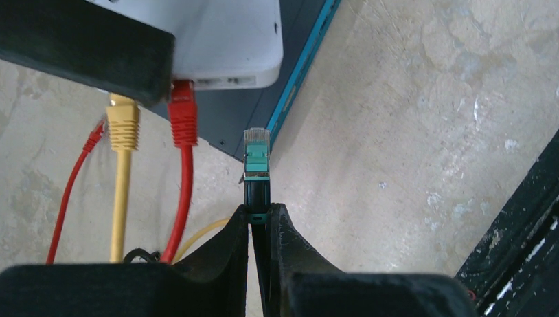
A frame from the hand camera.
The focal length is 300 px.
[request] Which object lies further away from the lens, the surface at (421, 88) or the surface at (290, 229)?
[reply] The surface at (421, 88)
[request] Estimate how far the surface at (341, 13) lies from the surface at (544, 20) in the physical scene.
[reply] ~6.2 inches
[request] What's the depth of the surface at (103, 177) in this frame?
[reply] ~13.5 inches
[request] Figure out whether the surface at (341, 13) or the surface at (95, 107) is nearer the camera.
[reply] The surface at (341, 13)
